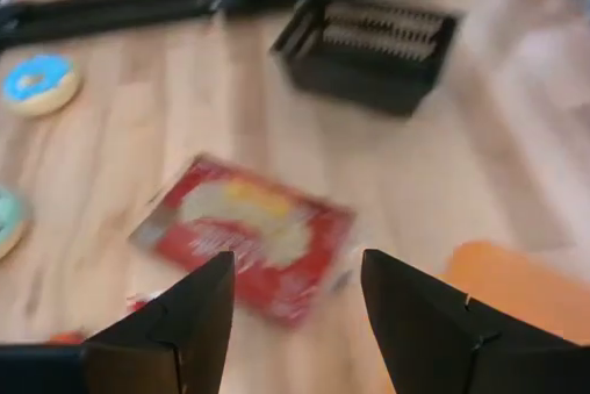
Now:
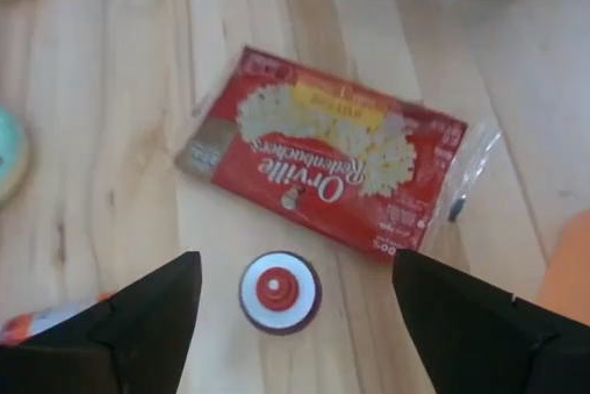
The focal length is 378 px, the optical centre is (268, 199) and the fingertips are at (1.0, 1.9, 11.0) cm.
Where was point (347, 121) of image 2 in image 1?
[262, 210]
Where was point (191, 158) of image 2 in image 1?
[140, 235]
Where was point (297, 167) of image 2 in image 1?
[219, 244]
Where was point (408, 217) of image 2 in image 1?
[298, 285]
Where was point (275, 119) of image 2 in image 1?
[209, 207]
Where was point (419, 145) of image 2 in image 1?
[314, 230]
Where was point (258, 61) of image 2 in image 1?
[205, 164]
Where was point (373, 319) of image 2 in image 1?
[269, 372]
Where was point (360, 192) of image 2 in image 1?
[264, 264]
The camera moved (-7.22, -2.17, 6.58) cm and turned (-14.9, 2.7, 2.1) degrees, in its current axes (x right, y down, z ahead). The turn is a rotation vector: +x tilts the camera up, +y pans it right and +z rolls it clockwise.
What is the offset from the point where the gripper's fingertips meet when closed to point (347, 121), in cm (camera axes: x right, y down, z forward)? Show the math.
In image 1: (262, 210)
Lens distortion: small
Without the rotation = (262, 210) rotated by (14.9, -2.7, -2.1) degrees = (242, 111)
Parallax in x = 242 - 347 = -105 px
Pixels from centre = 242 - 268 = -26 px
Depth = (focal length · move right - pixels from centre · move ahead) / parallax = (378 · (-7.22) - (-26) · 6.58) / (-105) = (-2729.16 - (-171.08)) / (-105) = -2558.08 / (-105) = 24.4 cm
Right of the camera = (x - centre x) · depth / focal length = (347 - 268) · 24.4 / 378 = 5.1 cm
Down from the camera = (y - centre y) · depth / focal length = (121 - 199) · 24.4 / 378 = -5.0 cm
Offset = (right, down, depth) - fingertips = (5.1, -5.0, 24.4) - (1.0, 1.9, 11.0) = (4.1, -6.9, 13.4) cm
Between the fingers? no
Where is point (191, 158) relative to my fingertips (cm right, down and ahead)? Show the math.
In image 1: (140, 235)
Lens distortion: small
Without the rotation = (140, 235) rotated by (14.9, -2.7, -2.1) degrees = (118, 141)
Parallax in x = 118 - 191 = -73 px
Pixels from centre = 118 - 268 = -150 px
Depth = (focal length · move right - pixels from centre · move ahead) / parallax = (378 · (-7.22) - (-150) · 6.58) / (-73) = (-2729.16 - (-987)) / (-73) = -1742.16 / (-73) = 23.9 cm
Right of the camera = (x - centre x) · depth / focal length = (191 - 268) · 23.9 / 378 = -4.9 cm
Down from the camera = (y - centre y) · depth / focal length = (158 - 199) · 23.9 / 378 = -2.6 cm
Offset = (right, down, depth) - fingertips = (-4.9, -2.6, 23.9) - (1.0, 1.9, 11.0) = (-5.9, -4.5, 12.9) cm
Between the fingers? no
